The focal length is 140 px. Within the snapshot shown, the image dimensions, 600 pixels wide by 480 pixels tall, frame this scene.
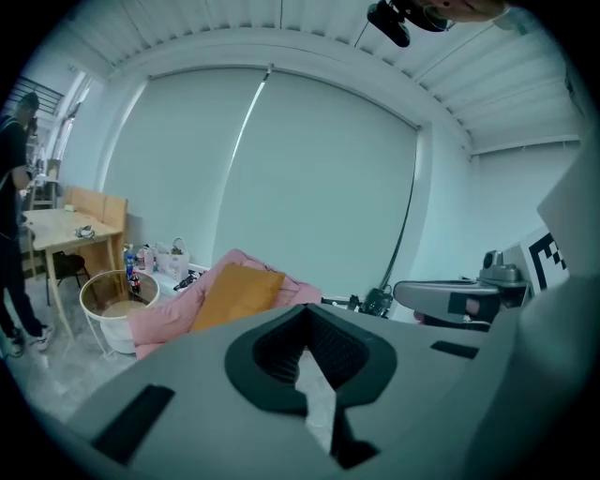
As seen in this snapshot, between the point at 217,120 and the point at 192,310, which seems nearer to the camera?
the point at 192,310

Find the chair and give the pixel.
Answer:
[164,316]

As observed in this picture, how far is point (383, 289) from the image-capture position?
4.695 feet

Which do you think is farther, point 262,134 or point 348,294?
point 348,294

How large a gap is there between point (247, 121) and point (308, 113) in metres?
0.54

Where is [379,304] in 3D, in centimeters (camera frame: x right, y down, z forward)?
(78.7, 67.3, 125.6)

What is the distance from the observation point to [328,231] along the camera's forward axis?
120.4 centimetres

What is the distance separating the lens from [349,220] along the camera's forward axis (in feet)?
4.01

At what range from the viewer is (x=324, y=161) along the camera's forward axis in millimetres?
1107

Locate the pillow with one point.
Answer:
[240,292]

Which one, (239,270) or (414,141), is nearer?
(239,270)

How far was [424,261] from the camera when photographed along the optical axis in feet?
3.58

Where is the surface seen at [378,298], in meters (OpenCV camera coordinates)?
(0.795, 0.630, 1.299)

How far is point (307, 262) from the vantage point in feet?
4.00

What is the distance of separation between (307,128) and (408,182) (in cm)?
118.5

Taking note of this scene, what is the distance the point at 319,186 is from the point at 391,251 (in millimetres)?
1027

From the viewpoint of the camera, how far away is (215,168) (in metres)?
1.02

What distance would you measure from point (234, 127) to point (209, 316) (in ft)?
4.54

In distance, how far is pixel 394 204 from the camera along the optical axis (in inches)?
50.52
